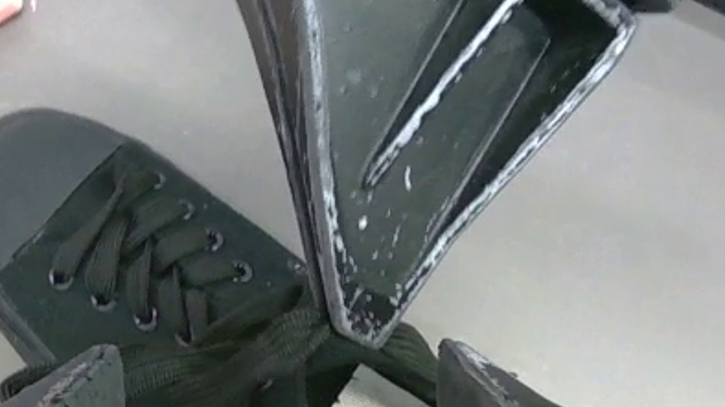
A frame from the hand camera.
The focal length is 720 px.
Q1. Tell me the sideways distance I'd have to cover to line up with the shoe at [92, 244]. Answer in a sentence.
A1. Taken left-right from the claw, the shoe at [92, 244] is located 0.061 metres to the left.

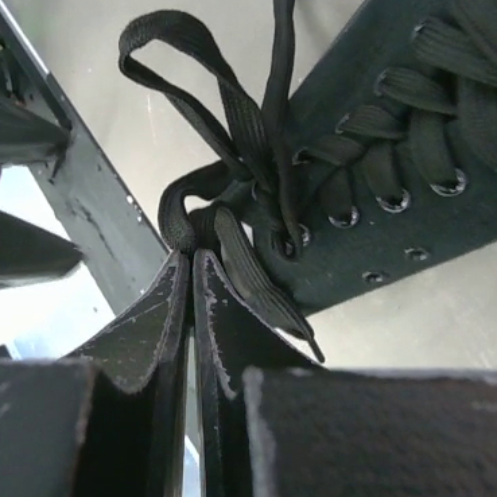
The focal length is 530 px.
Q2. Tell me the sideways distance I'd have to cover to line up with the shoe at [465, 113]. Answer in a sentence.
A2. Taken left-right from the claw, the shoe at [465, 113] is located 0.066 metres to the right.

